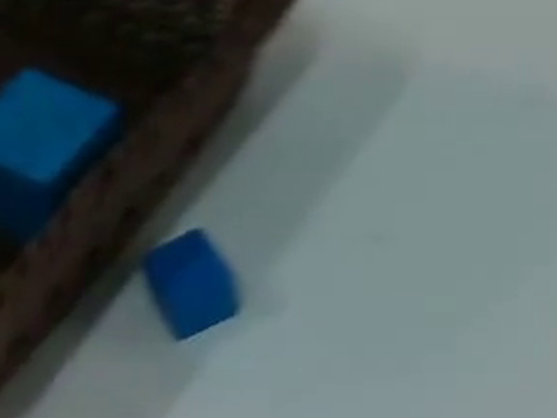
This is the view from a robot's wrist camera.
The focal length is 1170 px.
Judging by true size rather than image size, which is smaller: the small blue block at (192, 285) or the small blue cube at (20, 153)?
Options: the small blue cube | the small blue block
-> the small blue block
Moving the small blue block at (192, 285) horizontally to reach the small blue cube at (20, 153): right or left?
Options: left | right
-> left
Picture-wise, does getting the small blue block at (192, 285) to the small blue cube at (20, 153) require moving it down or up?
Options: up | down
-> up
